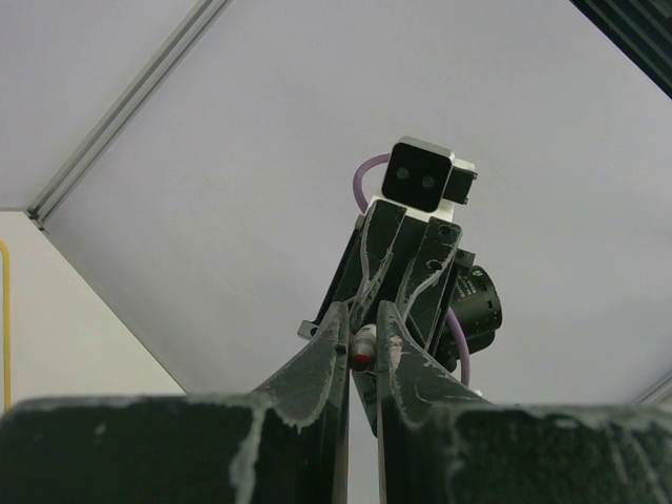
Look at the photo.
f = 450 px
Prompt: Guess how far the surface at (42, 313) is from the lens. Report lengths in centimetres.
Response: about 73.3 cm

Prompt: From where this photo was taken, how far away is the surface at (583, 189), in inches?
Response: about 28.3 in

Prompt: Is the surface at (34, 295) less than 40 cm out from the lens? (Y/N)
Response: N

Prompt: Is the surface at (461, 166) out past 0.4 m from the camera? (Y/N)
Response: N

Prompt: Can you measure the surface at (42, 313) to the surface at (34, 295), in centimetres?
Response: about 3.8 cm

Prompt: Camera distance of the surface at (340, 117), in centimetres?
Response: about 79.5 cm

